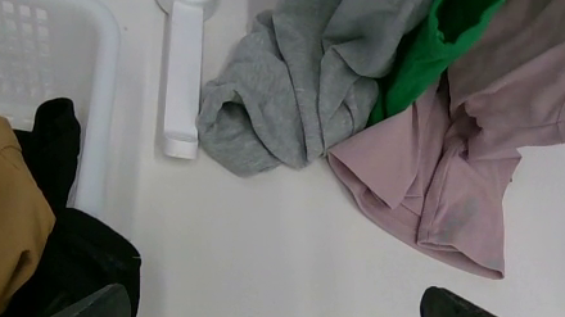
Prompt: Forward distance along the gripper's pointing direction, fingertips to the grey garment seen at column 297, row 90? Give it in metres.
Response: 0.309

Prompt: Is the gripper currently to the right of the grey garment seen at column 297, row 90, so that it must move left?
Response: no

Prompt: Is the white basket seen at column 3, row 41 still farther away than 0.51 m along the line the tool tip is pointing?
Response: no

Prompt: In gripper-forward terms, how far away is the mauve garment seen at column 561, row 64 from the tips? Give it in metres.
Response: 0.220

Prompt: Sideways distance, fingertips to the mauve garment seen at column 561, row 64? Give it in metres. Positive means right.
Response: 0.185

Prompt: What direction, left or right, puts the gripper in line with the white basket?
Response: left

